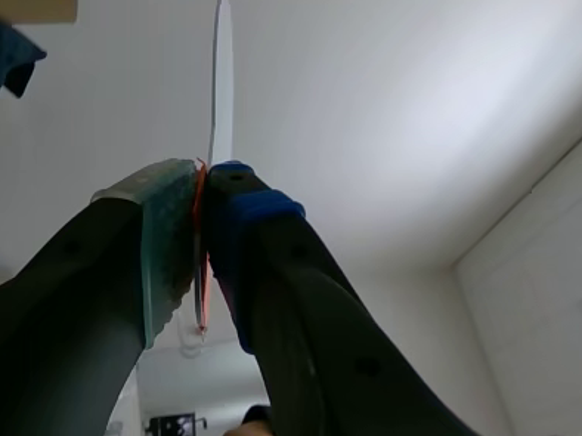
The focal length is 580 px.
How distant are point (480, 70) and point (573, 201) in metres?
0.781

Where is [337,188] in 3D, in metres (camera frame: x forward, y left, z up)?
(1.922, -0.151, 0.100)

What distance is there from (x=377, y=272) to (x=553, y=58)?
4.519 ft

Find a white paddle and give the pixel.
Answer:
(220, 67)

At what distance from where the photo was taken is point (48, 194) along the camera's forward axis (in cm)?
163.5

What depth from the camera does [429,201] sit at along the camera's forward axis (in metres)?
2.124

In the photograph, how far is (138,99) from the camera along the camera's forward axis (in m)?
1.352

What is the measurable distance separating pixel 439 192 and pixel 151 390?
1.496m

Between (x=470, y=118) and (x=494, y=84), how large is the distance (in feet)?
0.479

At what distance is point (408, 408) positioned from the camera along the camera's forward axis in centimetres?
6.4

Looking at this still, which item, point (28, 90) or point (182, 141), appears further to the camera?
point (182, 141)

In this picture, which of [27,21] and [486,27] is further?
[486,27]

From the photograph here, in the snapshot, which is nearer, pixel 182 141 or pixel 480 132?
pixel 182 141

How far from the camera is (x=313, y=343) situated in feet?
0.234

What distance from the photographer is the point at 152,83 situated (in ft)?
4.307

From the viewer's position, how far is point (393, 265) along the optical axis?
103.39 inches

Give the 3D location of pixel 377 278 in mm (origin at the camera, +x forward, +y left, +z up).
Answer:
(2755, -398, -277)

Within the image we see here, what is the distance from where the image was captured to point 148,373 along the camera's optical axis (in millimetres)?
2541
